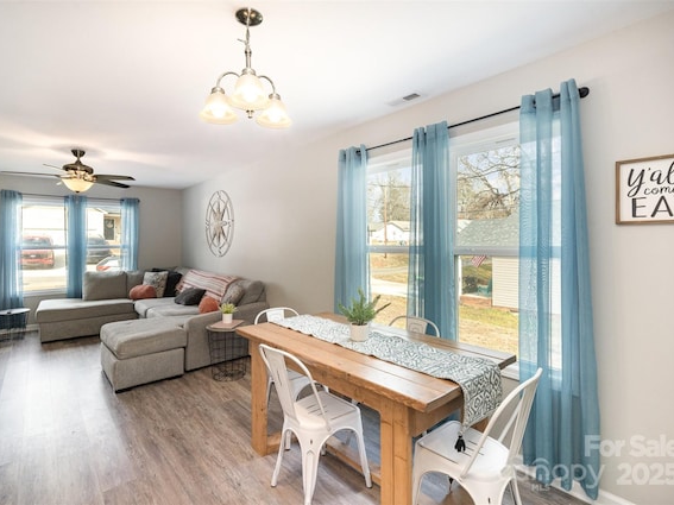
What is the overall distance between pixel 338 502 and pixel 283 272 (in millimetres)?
2617

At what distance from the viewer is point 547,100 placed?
2.00 metres

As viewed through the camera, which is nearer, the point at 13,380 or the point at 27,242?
the point at 13,380

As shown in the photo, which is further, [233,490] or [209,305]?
[209,305]

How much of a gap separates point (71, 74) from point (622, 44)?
10.5ft

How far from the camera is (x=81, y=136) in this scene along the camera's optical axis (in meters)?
3.33

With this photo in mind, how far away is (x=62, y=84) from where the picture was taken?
228 centimetres

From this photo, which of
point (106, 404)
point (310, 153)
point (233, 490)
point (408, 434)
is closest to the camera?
point (408, 434)

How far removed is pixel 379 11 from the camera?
165cm

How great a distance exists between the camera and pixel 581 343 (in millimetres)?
1871

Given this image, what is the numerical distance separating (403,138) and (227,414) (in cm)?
274

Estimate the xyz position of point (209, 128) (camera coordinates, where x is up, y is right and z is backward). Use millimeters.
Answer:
(1201, -1236, -3272)

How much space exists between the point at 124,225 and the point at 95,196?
650 millimetres

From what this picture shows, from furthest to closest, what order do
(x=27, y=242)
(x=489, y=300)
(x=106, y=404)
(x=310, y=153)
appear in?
1. (x=27, y=242)
2. (x=310, y=153)
3. (x=106, y=404)
4. (x=489, y=300)

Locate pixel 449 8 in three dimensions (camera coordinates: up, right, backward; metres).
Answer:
(1.15, 0.53, -1.63)

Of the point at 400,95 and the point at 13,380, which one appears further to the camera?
the point at 13,380

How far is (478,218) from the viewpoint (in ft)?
8.13

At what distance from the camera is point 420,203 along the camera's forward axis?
261 cm

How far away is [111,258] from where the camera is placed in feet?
20.2

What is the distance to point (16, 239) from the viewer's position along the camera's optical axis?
5.16 m

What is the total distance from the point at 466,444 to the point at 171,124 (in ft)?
10.9

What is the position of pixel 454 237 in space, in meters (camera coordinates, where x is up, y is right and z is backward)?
(0.12, 0.88, -2.59)

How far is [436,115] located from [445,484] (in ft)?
8.21
